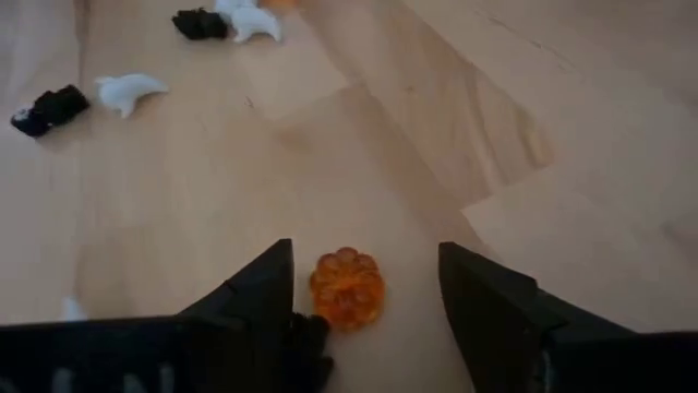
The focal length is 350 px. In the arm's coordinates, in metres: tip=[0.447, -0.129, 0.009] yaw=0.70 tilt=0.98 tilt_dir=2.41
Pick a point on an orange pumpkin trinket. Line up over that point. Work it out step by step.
Orange pumpkin trinket: pixel (348, 288)
Where the gripper would land: (387, 271)
Error right in the picture ≈ -0.011 m
Error up in the picture ≈ -0.008 m
Picture right, in the arm's axes = (cos(yaw), sin(yaw)) = (cos(0.70), sin(0.70)) = (0.765, 0.644)
Picture up, in the arm's axes = (-sin(yaw), cos(yaw)) = (-0.644, 0.765)
Move = error right × picture right + error up × picture up = -0.011 × (0.765, 0.644) + (-0.008) × (-0.644, 0.765) = (-0.003, -0.013) m
Goal = tip + move = (0.447, -0.129) + (-0.003, -0.013) = (0.444, -0.142) m
Length of the move = √((-0.003)² + (-0.013)²) = 0.013 m
Lined up before moving (within 0.02 m)? 0.013 < 0.02, so yes
